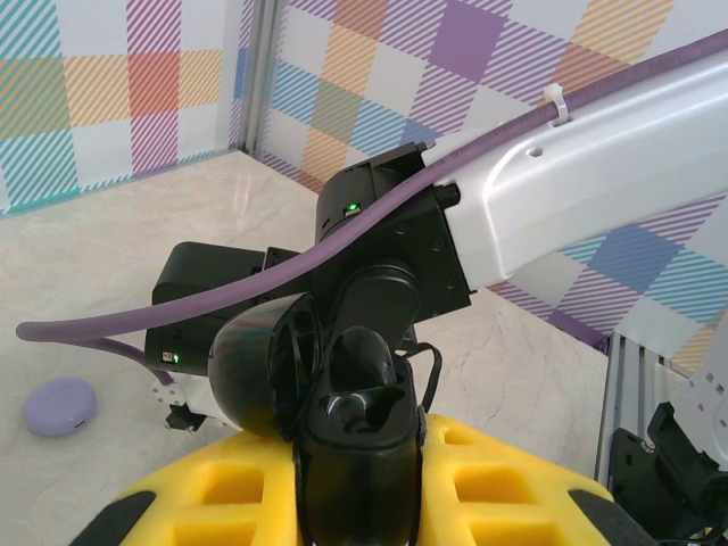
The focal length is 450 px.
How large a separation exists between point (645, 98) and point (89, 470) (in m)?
0.42

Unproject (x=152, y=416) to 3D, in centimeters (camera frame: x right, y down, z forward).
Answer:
(-17.8, 12.4, 38.5)

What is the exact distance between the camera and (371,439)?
6.8cm

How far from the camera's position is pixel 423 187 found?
18.2 cm

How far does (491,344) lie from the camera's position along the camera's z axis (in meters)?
0.59

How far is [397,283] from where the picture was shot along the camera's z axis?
0.584ft

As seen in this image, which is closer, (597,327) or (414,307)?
(414,307)

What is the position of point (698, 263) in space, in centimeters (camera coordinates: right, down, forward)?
(46.6, -1.5, 60.3)

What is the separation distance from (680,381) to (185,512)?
0.77 m

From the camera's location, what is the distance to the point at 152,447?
0.36 metres

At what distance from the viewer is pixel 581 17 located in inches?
22.03

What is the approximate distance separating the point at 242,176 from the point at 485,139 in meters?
0.64

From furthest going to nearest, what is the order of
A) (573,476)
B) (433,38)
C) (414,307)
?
1. (433,38)
2. (414,307)
3. (573,476)

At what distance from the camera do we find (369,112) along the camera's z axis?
756mm

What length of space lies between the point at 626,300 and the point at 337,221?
0.63 metres

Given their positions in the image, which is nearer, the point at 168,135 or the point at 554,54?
the point at 554,54

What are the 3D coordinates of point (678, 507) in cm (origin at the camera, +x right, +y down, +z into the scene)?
(27.8, 20.2, 38.3)

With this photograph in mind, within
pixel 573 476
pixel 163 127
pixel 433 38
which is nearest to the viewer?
pixel 573 476

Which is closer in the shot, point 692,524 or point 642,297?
point 692,524

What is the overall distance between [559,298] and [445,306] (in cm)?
59.1

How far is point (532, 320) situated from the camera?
2.164 feet

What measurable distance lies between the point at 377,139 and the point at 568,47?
31.4 centimetres

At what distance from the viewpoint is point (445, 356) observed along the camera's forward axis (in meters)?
0.55
